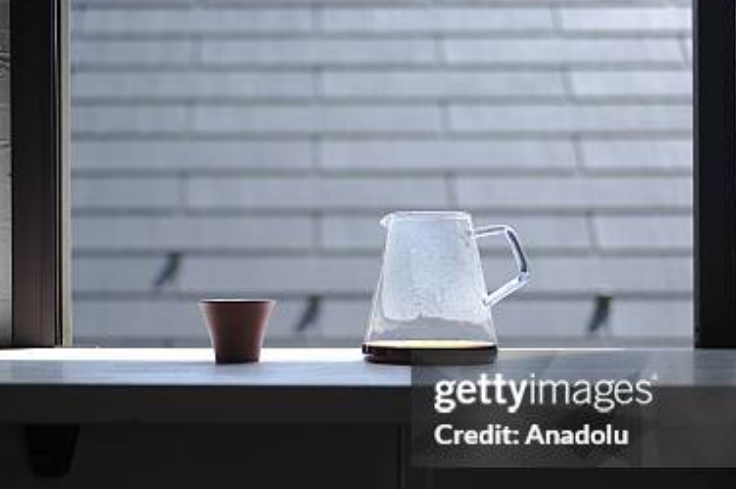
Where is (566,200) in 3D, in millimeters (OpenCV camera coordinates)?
(601, -133, 3836)

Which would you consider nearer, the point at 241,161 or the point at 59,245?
the point at 59,245

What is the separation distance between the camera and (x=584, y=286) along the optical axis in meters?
3.70

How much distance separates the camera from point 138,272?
3.68 metres

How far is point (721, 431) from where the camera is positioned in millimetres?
1108

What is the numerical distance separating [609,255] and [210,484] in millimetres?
2658

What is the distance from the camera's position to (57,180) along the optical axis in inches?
61.6

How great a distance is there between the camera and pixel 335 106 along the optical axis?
3.99 m

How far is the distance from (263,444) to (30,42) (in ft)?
2.02

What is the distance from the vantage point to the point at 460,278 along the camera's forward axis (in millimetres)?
1337

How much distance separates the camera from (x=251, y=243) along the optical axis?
367 cm

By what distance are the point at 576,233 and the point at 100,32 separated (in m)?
1.63

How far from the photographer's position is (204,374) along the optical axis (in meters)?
1.18

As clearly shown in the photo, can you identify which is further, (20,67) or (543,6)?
(543,6)

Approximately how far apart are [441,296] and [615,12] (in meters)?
2.99

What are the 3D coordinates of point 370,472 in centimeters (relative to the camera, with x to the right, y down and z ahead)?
(0, 23, 126)

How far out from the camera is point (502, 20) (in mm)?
4055

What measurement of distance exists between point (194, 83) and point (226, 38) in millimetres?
201

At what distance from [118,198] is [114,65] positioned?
50 centimetres

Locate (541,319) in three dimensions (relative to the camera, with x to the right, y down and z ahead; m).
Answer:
(0.50, 0.22, 3.64)

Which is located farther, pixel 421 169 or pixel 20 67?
pixel 421 169
